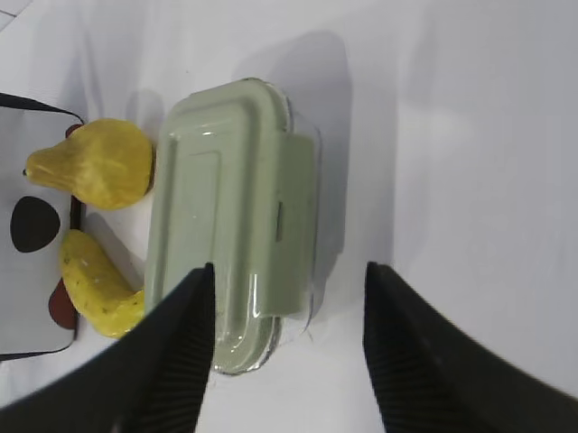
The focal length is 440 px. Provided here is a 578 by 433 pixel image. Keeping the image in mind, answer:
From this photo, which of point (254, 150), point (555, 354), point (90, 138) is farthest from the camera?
point (90, 138)

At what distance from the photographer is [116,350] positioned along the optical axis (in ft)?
0.257

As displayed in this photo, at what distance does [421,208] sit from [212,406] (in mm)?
197

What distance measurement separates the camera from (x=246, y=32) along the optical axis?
0.313m

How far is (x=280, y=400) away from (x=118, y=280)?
0.180 meters

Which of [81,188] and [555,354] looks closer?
[555,354]

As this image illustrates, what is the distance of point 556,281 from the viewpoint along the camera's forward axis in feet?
0.577

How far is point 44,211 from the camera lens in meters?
0.424

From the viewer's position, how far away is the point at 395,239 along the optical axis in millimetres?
223

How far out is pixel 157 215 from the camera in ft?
0.838

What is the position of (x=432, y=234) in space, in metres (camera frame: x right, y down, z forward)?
(0.067, 0.017, 0.211)

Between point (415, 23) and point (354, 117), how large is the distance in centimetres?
5.6

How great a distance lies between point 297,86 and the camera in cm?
27.6

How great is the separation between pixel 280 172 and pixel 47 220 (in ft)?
1.035

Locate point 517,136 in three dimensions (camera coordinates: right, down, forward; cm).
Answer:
(9.7, -2.7, 19.1)

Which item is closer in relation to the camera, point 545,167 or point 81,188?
point 545,167

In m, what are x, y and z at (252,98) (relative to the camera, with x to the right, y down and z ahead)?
(-0.019, -0.049, 0.216)

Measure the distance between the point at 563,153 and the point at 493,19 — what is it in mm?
70

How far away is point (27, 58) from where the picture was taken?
0.596 m

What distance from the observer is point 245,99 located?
0.218 meters

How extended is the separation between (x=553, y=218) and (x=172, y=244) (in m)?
0.184

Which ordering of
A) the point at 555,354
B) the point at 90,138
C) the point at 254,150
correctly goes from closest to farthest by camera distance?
1. the point at 555,354
2. the point at 254,150
3. the point at 90,138

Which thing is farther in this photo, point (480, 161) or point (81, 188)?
point (81, 188)
